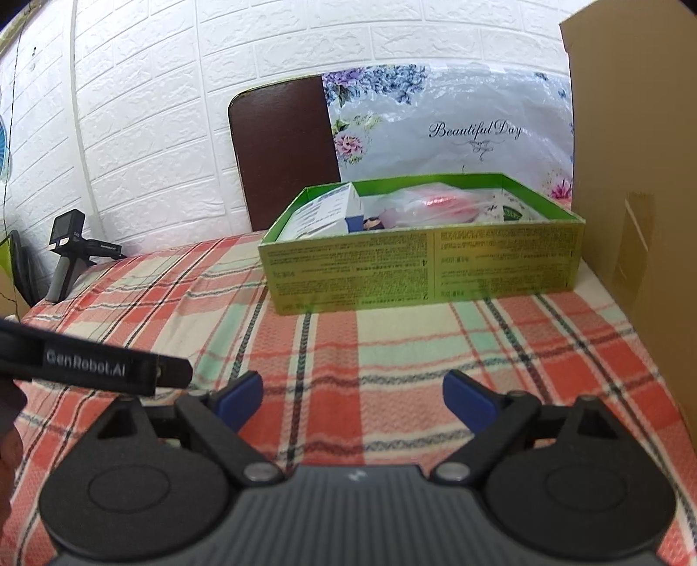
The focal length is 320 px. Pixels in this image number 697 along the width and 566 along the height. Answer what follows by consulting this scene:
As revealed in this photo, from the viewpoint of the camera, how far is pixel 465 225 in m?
0.225

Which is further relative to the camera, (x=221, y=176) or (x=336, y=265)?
(x=221, y=176)

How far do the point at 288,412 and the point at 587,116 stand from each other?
14.76 inches

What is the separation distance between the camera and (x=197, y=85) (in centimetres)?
42.3

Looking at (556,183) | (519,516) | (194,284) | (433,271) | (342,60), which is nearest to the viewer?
(519,516)

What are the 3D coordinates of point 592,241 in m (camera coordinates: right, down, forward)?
(0.242, -0.061, 0.265)

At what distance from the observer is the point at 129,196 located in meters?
0.509

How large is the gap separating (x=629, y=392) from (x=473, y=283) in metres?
0.150

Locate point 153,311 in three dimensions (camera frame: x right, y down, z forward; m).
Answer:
(-0.236, 0.012, 0.323)

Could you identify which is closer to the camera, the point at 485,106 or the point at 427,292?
the point at 427,292

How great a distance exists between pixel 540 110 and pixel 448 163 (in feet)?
0.696

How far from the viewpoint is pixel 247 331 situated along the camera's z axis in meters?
0.258

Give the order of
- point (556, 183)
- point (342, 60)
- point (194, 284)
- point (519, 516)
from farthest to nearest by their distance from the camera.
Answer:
point (556, 183)
point (342, 60)
point (194, 284)
point (519, 516)

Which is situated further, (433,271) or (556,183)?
(556,183)

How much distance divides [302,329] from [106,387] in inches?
6.61

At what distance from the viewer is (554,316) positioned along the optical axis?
22.2 cm

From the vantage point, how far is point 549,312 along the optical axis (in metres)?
0.227

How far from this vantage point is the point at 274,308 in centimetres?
28.8

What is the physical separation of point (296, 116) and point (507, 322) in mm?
436

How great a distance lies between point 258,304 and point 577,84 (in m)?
0.405

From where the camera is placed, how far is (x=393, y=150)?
1.560 ft

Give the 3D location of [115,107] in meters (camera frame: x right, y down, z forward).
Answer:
(-0.474, -0.378, 0.415)

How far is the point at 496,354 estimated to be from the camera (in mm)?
198
